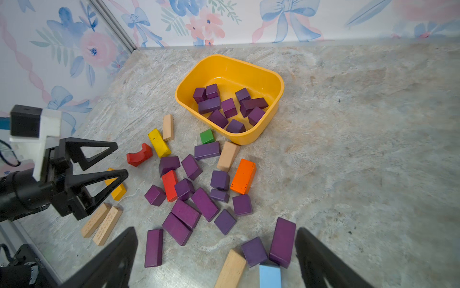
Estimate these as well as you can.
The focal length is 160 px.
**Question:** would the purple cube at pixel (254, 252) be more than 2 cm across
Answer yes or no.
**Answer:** Yes

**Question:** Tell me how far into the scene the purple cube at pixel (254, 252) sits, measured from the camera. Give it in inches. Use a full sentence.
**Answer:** The distance between the lens and the purple cube at pixel (254, 252) is 10.3 in.

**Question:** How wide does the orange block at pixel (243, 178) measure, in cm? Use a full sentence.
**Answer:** The orange block at pixel (243, 178) is approximately 3.5 cm in width.

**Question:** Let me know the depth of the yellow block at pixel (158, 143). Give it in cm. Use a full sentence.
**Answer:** The camera is separated from the yellow block at pixel (158, 143) by 44.5 cm.

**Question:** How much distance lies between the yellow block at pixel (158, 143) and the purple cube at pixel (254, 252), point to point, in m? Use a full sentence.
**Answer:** Taking depth into account, the yellow block at pixel (158, 143) and the purple cube at pixel (254, 252) are 0.333 m apart.

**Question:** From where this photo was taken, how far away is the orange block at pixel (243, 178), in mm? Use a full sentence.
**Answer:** The range from the camera to the orange block at pixel (243, 178) is 318 mm.

